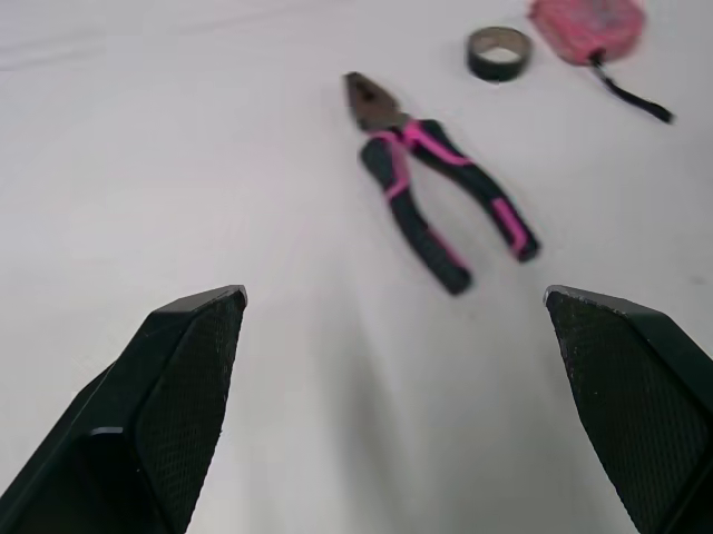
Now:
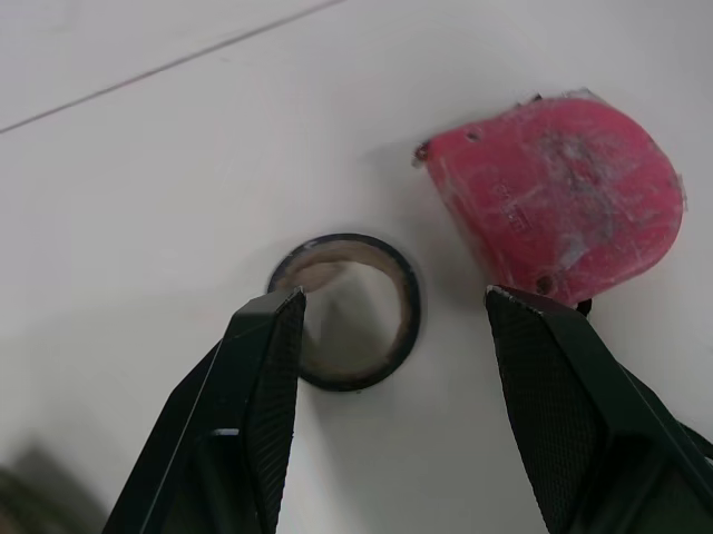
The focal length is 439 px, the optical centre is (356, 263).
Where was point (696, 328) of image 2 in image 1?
[645, 71]
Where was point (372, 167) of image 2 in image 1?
[503, 19]
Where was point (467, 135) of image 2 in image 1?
out of view
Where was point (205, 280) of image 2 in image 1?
[430, 46]
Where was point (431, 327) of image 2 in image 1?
[528, 62]
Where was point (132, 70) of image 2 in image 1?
out of view
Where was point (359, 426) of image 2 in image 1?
[499, 82]
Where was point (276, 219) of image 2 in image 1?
[460, 32]
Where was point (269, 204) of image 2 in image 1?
[457, 27]
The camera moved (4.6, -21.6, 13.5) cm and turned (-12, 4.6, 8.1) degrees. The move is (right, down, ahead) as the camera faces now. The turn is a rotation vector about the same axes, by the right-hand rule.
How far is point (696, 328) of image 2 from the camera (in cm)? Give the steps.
Same point in image 1: (645, 71)
Lens distortion: too large to triangulate
Estimated depth ≈ 11.5 cm
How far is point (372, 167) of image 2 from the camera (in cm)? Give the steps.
Same point in image 1: (503, 19)
Lens distortion: small
Without the rotation = (503, 19) rotated by (12, -4.6, -8.1) degrees = (438, -131)
Shift in y = -131 − 167 = -298 px
Pixels from centre = -131 − 263 = -394 px
Depth = (focal length × move down − pixels from centre × move ahead) ÷ shift = (439 × (-21.6) − (-394) × 13.5) ÷ (-298) = (-9482.4 − (-5319)) ÷ (-298) = -4163.4 ÷ (-298) = 14.0 cm
